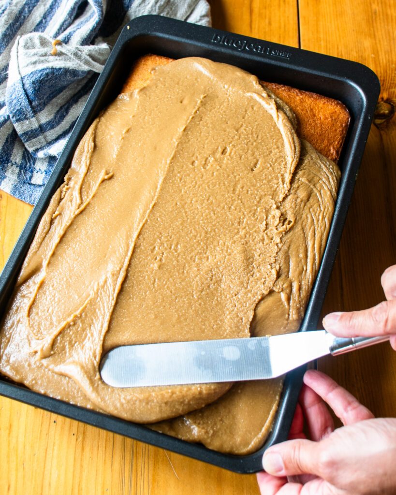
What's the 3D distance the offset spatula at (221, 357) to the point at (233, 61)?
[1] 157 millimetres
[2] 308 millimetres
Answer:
2
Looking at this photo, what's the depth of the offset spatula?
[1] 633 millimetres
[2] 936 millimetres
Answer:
1
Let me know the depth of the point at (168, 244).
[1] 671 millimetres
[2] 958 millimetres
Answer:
1
